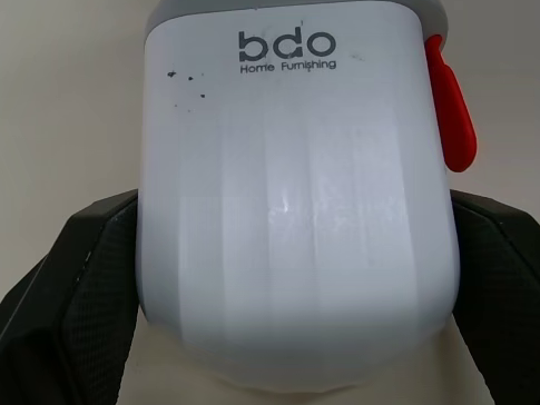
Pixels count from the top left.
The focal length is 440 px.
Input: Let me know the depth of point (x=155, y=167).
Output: Approximately 0.079 metres
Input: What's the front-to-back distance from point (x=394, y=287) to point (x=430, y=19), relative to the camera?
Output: Approximately 0.026 metres
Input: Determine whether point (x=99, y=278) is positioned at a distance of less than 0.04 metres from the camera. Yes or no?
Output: No
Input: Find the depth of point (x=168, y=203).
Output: Approximately 0.074 metres
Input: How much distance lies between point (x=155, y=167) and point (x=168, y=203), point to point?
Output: Approximately 0.009 metres
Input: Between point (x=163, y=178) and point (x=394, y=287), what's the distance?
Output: Approximately 0.043 metres
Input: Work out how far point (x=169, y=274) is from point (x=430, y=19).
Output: Approximately 0.078 metres
